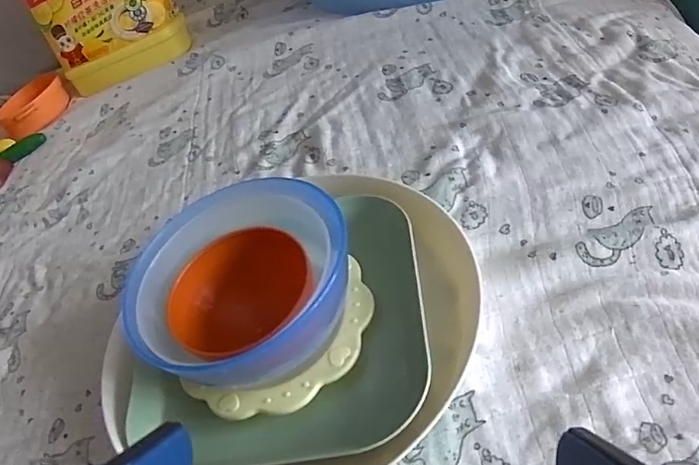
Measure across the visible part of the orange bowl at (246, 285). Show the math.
Actual size ≈ 6.5 cm
Edges: (174, 338), (299, 244)
Apparent size = √((299 - 174)² + (338 - 244)²) = 156 px
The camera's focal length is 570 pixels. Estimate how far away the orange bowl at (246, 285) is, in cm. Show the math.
Distance = focal length · actual size / apparent size = 570 · 6.5 / 156 = 23.8 cm
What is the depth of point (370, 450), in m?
0.20
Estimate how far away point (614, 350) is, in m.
0.22
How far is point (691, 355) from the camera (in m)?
0.20
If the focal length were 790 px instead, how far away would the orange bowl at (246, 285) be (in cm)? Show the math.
Distance = focal length · actual size / apparent size = 790 · 6.5 / 156 = 32.9 cm
